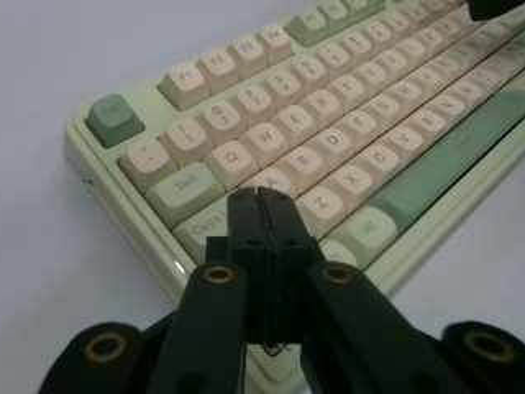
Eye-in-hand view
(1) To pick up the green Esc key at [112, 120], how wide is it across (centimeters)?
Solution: 2 cm
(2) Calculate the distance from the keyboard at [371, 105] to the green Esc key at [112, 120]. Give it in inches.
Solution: 5 in
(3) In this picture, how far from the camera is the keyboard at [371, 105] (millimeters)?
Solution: 170 mm
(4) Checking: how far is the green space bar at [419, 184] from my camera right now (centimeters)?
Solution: 15 cm
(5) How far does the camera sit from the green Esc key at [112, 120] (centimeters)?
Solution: 15 cm
